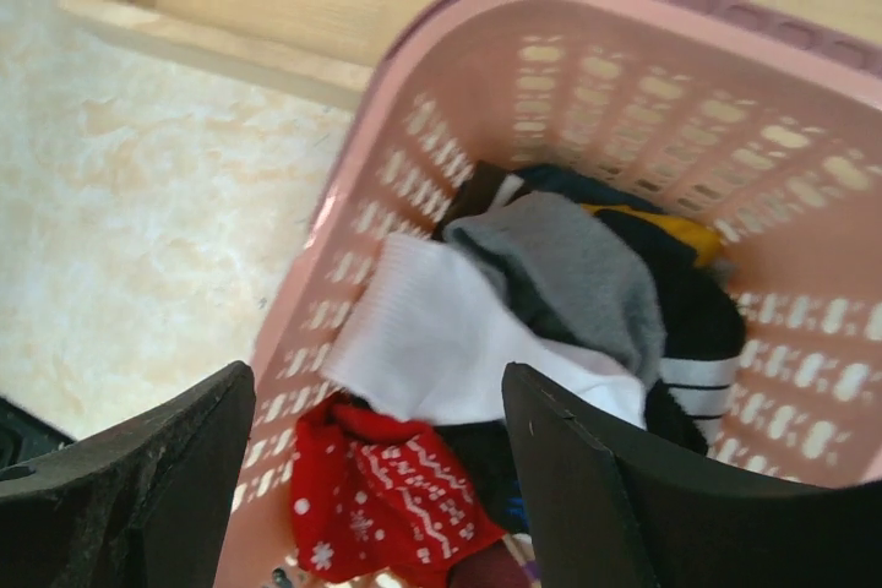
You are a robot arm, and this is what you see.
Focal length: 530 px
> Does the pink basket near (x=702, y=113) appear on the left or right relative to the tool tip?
Right
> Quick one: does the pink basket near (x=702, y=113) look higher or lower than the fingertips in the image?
Higher
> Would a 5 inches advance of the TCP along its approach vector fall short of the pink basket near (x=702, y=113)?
Nope
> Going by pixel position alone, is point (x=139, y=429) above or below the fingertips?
Below
